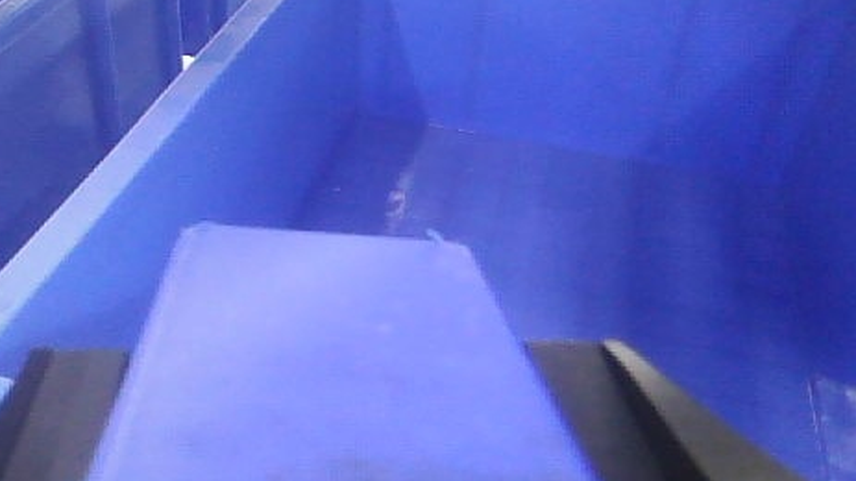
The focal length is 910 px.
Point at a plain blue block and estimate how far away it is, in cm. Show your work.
Location: (339, 452)
Opposite edges: (108, 428), (562, 428)
Size in the image = 562 - 108 = 454 px
True size ≈ 3.8 cm
Distance from the camera = focal length * true size / size in the image = 910 * 3.8 / 454 = 7.6 cm
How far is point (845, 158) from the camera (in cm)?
51.7
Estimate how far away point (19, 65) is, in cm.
50.5
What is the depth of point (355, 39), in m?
0.666
